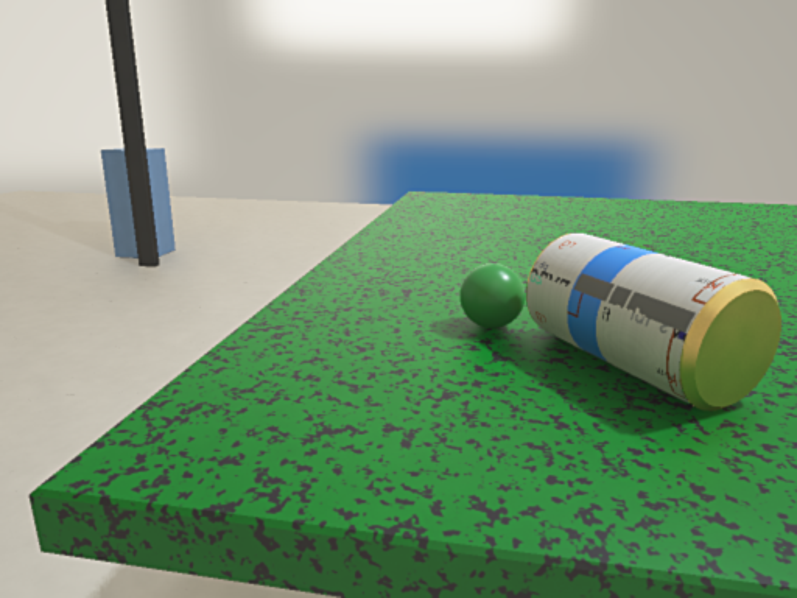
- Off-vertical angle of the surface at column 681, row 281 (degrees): 61°
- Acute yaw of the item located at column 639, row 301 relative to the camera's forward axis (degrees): 25°
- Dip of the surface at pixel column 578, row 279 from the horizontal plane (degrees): 60°
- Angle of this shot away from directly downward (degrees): 72°
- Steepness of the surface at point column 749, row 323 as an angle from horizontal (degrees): 90°
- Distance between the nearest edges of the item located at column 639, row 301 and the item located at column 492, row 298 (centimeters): 0.5 centimeters
